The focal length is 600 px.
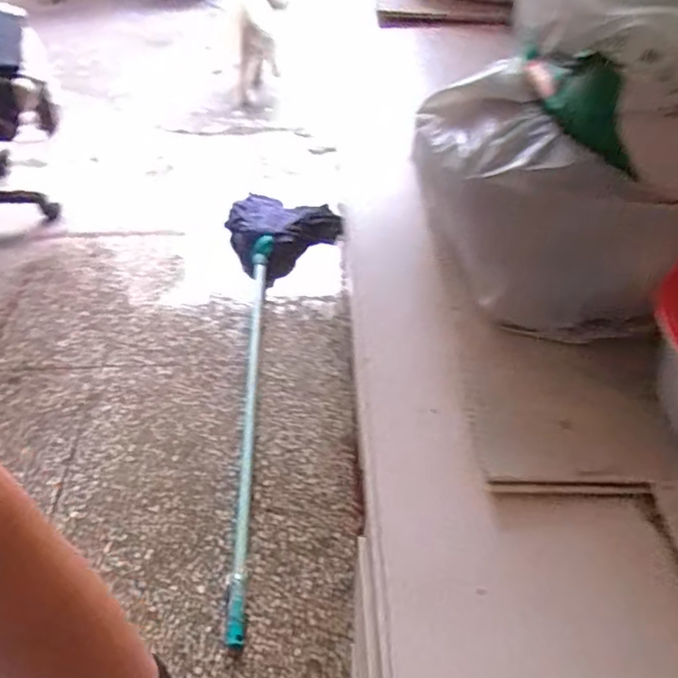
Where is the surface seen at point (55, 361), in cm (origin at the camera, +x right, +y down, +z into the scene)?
(-69.1, 5.5, 146.9)

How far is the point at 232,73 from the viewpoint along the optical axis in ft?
7.356

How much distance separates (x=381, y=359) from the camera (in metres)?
0.450

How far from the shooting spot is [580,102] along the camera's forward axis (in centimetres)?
39.3

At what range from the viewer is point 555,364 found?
42.7 cm

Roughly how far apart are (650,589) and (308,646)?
826 mm

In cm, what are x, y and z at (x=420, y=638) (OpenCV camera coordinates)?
(4.3, 15.9, 31.9)

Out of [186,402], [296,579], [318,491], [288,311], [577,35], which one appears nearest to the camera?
[577,35]

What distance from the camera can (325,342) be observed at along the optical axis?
148.5 centimetres

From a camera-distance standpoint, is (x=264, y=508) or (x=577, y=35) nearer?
(x=577, y=35)

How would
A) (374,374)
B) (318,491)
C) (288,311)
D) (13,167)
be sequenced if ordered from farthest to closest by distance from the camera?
(13,167) → (288,311) → (318,491) → (374,374)

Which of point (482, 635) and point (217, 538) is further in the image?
point (217, 538)

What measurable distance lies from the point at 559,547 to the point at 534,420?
0.270 feet

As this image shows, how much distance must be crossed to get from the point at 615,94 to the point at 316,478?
1005 millimetres

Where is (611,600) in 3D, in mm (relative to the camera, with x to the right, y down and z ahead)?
(148, 142, 327)

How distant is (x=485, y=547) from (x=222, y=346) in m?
1.205

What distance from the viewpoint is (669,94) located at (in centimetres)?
33.8

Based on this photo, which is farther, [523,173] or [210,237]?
[210,237]

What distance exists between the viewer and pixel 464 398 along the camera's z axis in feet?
1.357

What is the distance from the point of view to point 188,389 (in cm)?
140.9

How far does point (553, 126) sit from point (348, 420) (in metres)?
0.974

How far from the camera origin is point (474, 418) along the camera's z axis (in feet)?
1.314

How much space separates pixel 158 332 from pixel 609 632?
135.6 cm
